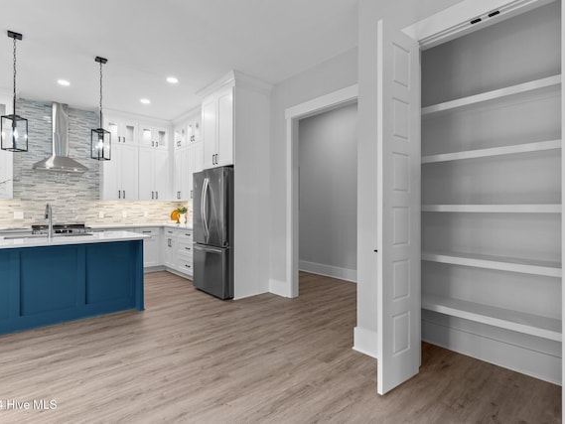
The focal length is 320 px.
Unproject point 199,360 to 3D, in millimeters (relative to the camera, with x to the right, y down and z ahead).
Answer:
(-676, 1208, 2578)

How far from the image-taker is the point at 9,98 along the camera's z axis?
16.3 feet

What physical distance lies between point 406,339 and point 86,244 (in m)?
3.42

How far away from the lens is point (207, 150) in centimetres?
480

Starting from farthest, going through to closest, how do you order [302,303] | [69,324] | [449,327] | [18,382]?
[302,303] > [69,324] > [449,327] > [18,382]

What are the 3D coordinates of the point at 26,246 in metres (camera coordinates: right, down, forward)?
(-2.47, 0.34, 3.08)

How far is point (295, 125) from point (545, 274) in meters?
3.25

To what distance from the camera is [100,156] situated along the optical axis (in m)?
3.97

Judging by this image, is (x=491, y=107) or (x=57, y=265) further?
(x=57, y=265)

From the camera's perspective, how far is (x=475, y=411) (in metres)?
1.92

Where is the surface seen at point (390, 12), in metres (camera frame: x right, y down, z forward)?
(0.88, -1.61, 2.56)

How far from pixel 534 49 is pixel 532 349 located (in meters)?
2.18

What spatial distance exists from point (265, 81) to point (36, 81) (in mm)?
3294

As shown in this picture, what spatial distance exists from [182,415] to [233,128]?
3367 millimetres

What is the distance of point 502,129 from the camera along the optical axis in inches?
96.0

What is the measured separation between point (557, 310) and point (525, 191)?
858 mm

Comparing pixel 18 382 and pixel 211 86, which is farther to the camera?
pixel 211 86

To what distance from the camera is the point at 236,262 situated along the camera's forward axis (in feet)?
14.3

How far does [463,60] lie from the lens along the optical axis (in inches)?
104

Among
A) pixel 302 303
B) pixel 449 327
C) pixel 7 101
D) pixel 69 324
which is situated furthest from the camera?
pixel 7 101

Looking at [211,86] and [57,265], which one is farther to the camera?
[211,86]

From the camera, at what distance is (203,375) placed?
2.35 meters

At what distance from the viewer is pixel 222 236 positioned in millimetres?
4305
